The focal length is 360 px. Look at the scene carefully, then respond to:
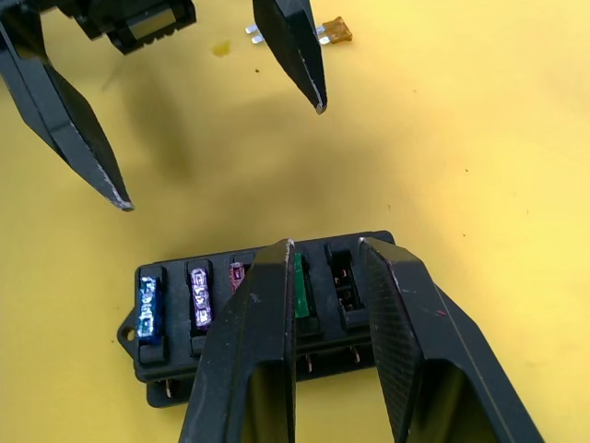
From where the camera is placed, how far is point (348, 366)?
12.5 cm

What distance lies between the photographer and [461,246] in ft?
0.52

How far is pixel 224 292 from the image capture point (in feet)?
0.42

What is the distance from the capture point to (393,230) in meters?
0.16

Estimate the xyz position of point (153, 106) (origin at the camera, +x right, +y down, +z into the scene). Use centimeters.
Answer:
(-7.3, -5.7, 18.5)

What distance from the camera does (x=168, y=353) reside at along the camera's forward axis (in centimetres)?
11.6

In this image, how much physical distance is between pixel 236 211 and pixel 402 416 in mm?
111

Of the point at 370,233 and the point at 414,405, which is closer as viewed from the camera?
the point at 414,405

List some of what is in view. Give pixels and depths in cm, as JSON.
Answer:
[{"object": "brown fuse", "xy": [332, 31], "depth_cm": 21.5}]

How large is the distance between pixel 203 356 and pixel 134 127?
0.491 ft

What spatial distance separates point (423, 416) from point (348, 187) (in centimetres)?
11.5

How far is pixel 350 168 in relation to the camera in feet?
0.57

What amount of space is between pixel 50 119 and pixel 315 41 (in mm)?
91

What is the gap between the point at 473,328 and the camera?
66 millimetres

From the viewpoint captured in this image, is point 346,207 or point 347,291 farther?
point 346,207

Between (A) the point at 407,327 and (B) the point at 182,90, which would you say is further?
(B) the point at 182,90

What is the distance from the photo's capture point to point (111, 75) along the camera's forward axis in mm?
193

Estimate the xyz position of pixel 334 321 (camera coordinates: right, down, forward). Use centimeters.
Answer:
(1.2, 3.4, 12.0)
